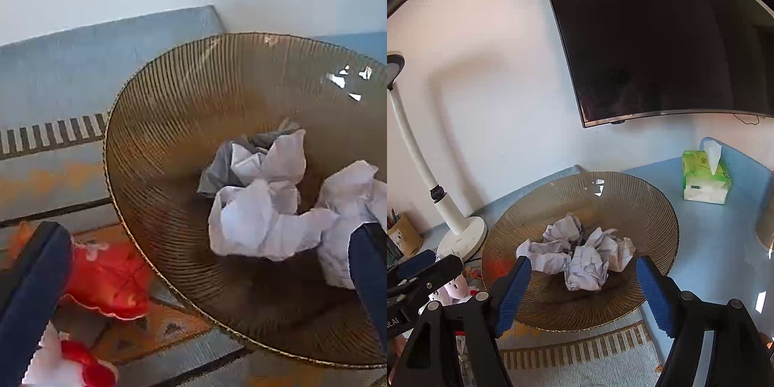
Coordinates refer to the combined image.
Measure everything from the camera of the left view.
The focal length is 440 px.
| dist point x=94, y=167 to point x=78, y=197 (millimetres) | 31 |
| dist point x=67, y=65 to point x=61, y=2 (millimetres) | 58 |
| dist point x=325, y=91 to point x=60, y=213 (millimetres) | 229 |
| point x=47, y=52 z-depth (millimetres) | 363 |
